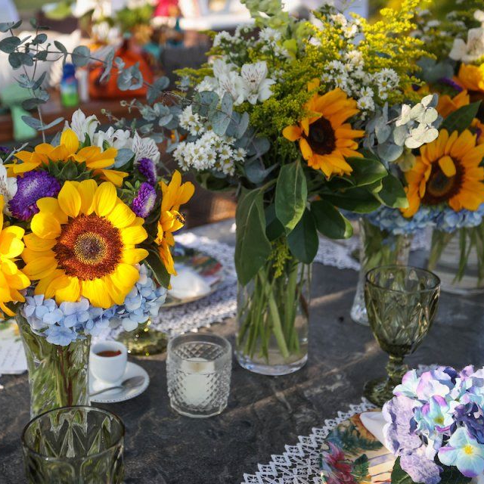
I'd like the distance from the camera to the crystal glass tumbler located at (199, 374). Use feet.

approximately 4.2 feet

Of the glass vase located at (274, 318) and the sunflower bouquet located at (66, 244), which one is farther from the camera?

the glass vase

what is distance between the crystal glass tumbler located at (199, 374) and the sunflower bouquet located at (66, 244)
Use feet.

approximately 0.9 feet

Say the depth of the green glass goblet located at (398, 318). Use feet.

approximately 4.2 feet

